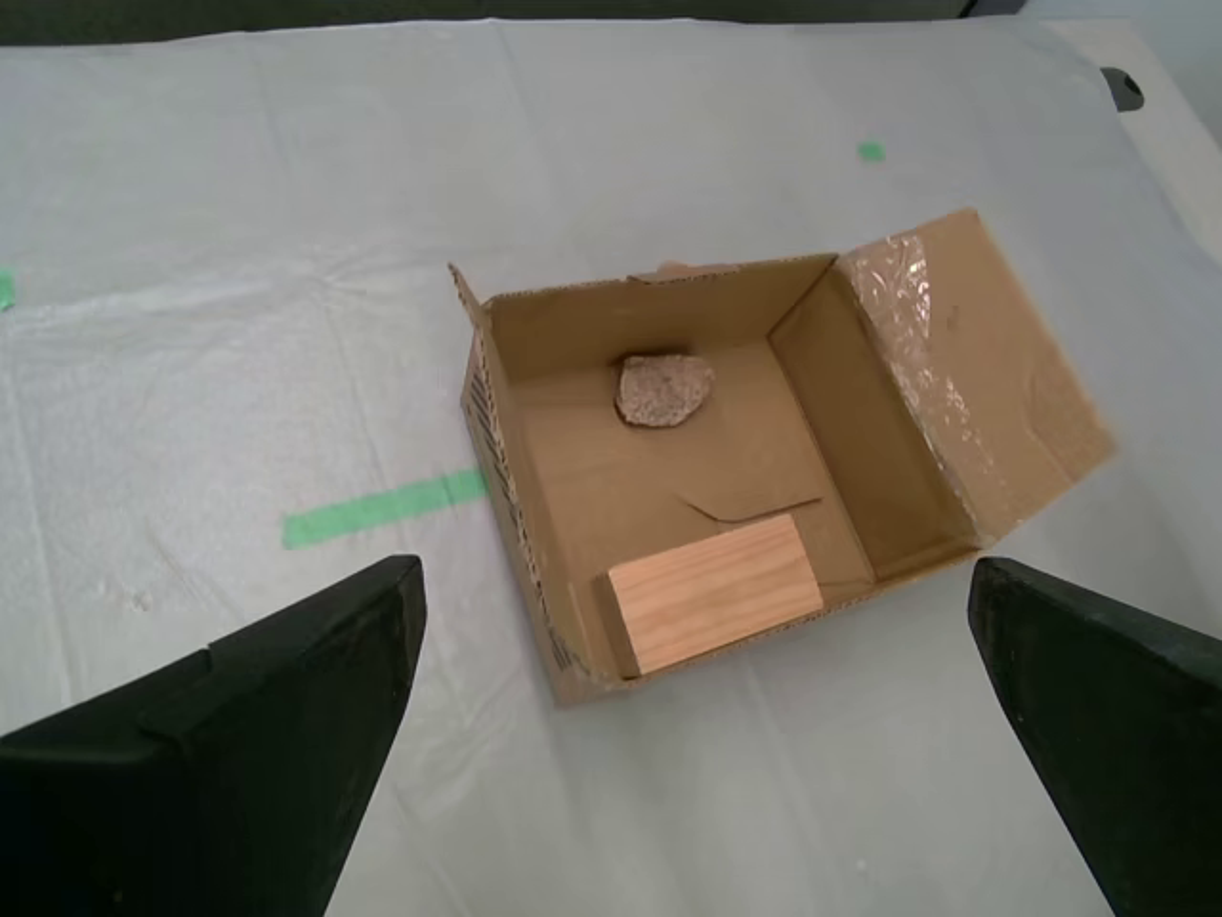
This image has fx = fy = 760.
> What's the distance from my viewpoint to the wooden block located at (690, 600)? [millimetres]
434 mm
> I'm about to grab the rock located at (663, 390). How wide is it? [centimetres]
6.2 cm
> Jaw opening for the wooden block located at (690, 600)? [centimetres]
6.1 cm
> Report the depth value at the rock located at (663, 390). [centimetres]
49.6 cm
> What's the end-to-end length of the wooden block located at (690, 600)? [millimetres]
128 mm
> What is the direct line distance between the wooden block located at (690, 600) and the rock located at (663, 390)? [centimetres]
14.1 cm
